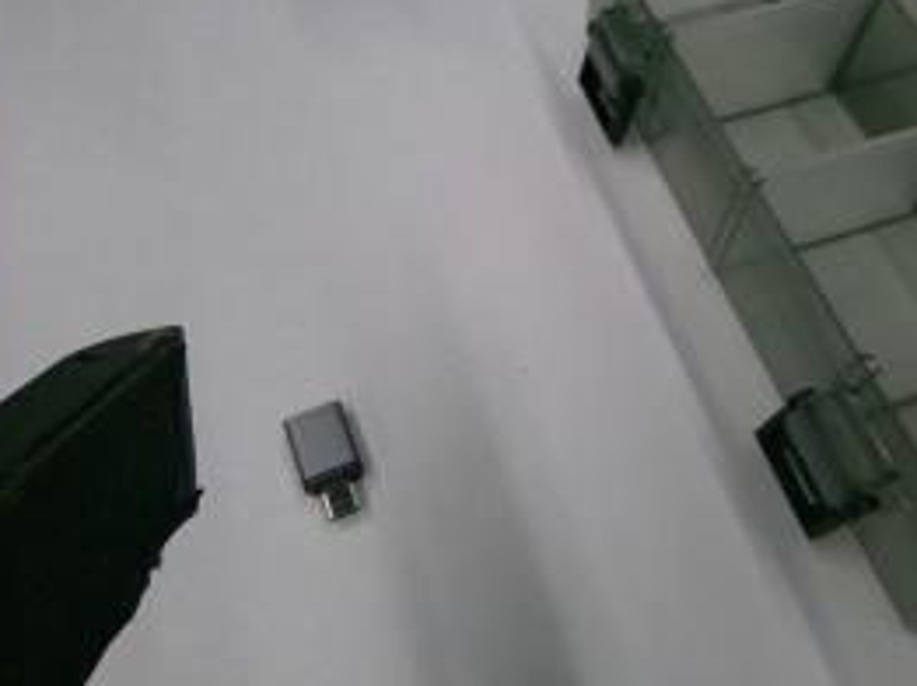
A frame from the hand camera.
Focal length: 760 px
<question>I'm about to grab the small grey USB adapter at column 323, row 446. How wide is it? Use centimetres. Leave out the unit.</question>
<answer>1.4</answer>
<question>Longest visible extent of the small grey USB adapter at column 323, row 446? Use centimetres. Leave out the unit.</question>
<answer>2.6</answer>
